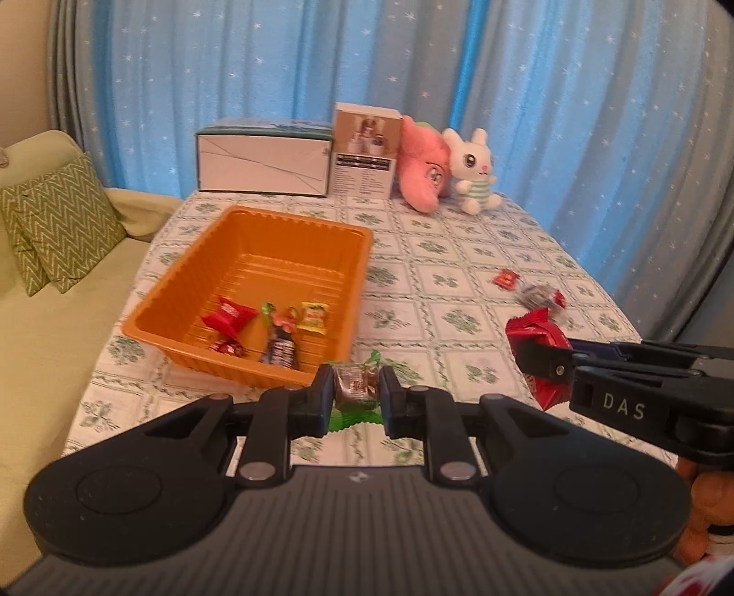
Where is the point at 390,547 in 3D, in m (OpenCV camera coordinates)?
(0.005, 0.040, 0.042)

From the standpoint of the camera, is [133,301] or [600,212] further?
[600,212]

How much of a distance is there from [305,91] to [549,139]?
0.735 metres

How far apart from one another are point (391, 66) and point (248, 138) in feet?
1.531

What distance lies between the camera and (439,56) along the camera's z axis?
0.683 meters

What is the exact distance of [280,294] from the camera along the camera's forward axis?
430 mm

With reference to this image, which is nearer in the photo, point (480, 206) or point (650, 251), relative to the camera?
point (480, 206)

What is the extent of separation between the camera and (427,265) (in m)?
0.524

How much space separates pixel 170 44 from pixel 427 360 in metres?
1.188

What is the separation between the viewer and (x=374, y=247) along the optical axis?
54.4 cm

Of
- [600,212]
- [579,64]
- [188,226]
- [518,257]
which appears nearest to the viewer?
[188,226]

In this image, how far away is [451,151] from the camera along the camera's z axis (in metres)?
0.665

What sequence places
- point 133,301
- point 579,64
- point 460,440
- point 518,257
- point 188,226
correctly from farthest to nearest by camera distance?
point 579,64 → point 518,257 → point 188,226 → point 133,301 → point 460,440

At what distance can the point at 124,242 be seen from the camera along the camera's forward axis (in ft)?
3.316

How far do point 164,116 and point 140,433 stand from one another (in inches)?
49.24

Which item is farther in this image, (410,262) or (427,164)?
(427,164)

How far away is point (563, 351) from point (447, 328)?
26.6cm

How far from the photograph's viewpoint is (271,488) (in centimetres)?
5.5

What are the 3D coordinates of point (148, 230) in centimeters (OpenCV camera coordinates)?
(-73.5, -20.8, 102.9)

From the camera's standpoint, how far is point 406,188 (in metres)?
0.682

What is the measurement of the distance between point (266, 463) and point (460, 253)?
0.551 m

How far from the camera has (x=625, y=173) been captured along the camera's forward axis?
2.603 feet

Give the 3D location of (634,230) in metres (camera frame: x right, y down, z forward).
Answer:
(0.990, -0.210, 0.916)
